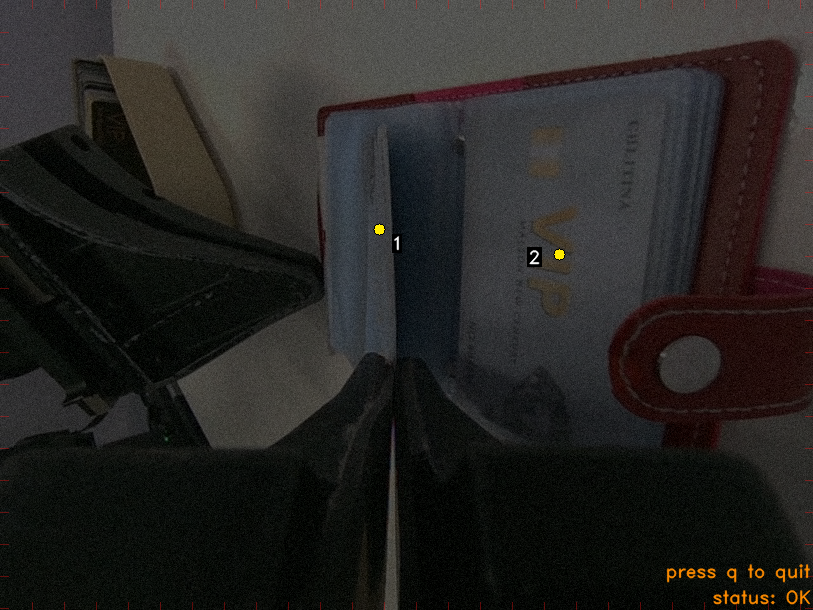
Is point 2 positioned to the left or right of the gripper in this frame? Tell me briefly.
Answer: That's right.
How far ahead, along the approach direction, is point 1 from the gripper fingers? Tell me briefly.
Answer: About 30 mm, forward only.
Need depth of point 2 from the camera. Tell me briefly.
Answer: About 118 mm.
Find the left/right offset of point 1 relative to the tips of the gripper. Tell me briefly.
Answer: 5 mm left, more or less.
